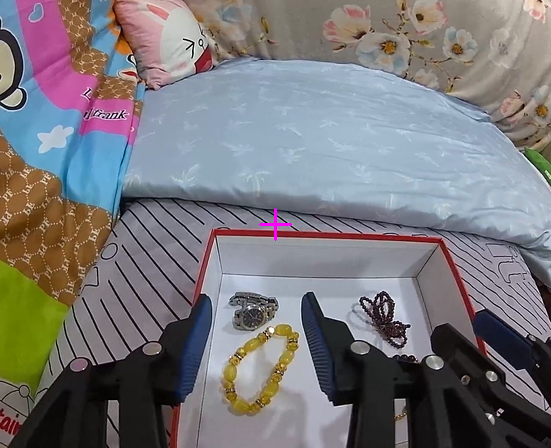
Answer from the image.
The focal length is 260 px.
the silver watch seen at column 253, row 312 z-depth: 8 inches.
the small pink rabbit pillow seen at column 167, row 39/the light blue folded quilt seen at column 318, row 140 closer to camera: The light blue folded quilt.
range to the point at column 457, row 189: 14 inches.
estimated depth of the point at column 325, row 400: 7 inches.
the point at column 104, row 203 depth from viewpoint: 11 inches.
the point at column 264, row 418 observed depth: 6 inches.
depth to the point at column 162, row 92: 23 inches.
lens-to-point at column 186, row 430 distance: 5 inches.
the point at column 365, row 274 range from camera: 10 inches.
